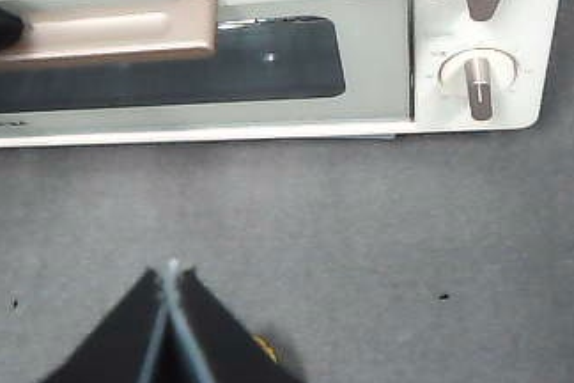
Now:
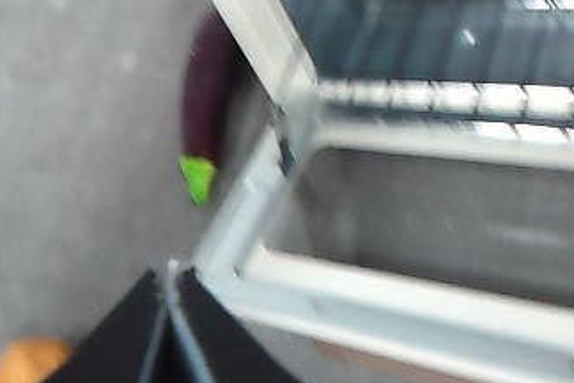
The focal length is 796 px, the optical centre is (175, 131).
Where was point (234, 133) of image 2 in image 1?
out of view
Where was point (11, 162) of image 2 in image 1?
out of view
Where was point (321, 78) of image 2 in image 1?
out of view
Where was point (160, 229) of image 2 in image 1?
out of view
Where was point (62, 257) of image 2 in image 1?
out of view
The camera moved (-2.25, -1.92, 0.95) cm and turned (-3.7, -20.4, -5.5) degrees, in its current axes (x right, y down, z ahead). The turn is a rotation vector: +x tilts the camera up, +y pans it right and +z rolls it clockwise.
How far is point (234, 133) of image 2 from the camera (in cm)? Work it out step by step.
Match in image 1: out of view, so can't triangulate
Depth: about 58.8 cm
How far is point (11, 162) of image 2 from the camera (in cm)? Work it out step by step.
Match in image 1: out of view, so can't triangulate
Depth: about 68.4 cm
